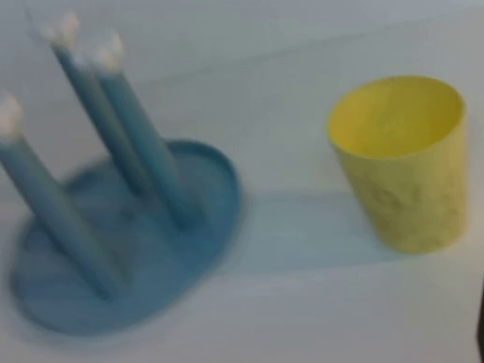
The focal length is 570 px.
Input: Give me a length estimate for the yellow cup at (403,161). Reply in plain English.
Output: The span of the yellow cup at (403,161) along its longest direction is 10.5 cm.
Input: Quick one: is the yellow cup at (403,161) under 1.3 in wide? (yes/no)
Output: no
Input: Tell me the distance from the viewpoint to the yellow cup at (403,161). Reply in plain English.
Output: Looking through the camera, the yellow cup at (403,161) is about 28.3 cm away.
